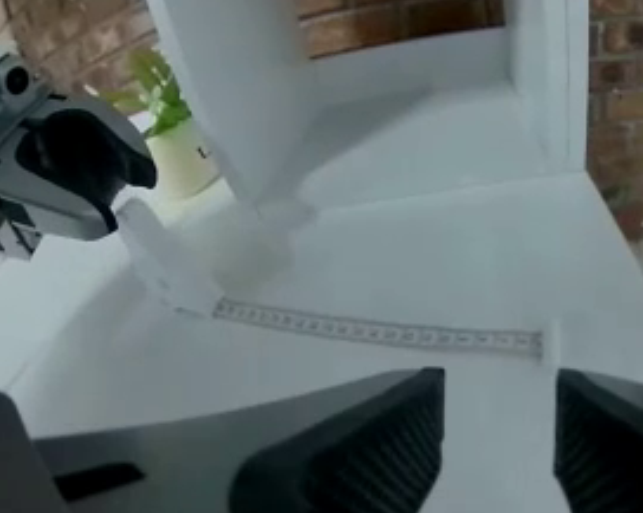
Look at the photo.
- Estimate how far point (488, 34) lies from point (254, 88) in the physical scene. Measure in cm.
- ~27.1 cm
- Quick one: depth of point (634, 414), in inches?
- Looks like 2.3 in.
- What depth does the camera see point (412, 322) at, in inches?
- Its depth is about 7.6 in.
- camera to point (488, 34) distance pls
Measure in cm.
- About 33.9 cm from the camera.
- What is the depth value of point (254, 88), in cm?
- Approximately 33.5 cm.
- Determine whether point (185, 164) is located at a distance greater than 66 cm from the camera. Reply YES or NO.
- NO
